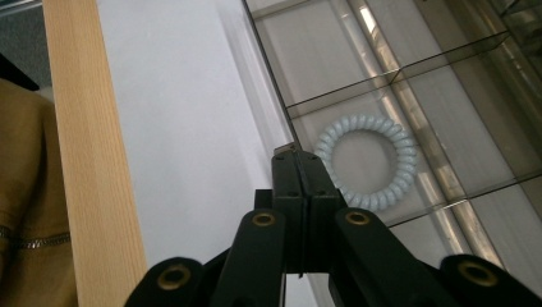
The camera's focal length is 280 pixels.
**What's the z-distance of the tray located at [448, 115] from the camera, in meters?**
Roughly 0.156 m from the viewpoint.

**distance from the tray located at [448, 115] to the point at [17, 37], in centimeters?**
~132.4 cm

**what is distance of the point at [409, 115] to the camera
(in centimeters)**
I'd say 15.8 cm.

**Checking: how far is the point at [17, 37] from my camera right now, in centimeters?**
The camera is 96.1 cm from the point at [17, 37].

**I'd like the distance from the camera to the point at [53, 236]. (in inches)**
Around 8.1 in.

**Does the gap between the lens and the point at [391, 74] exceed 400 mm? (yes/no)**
No.

